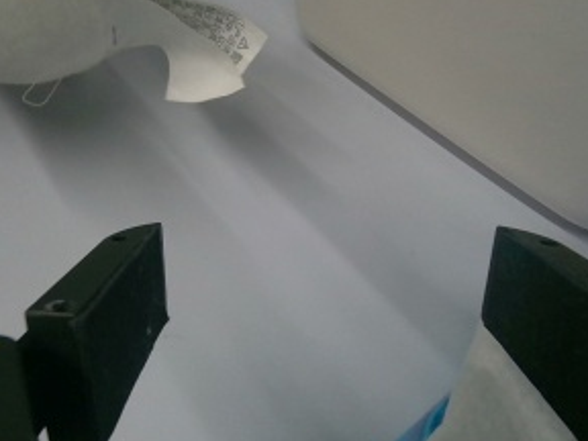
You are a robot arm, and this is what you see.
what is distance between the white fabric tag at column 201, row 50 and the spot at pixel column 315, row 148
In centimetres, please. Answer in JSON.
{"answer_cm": 9}

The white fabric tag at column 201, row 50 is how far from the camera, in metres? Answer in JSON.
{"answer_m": 0.19}

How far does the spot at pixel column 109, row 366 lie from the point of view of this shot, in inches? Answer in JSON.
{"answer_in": 3}

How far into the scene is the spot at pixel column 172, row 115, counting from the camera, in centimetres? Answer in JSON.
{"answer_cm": 27}

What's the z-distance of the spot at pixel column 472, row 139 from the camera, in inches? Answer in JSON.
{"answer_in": 9}

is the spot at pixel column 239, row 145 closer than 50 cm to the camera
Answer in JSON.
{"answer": true}

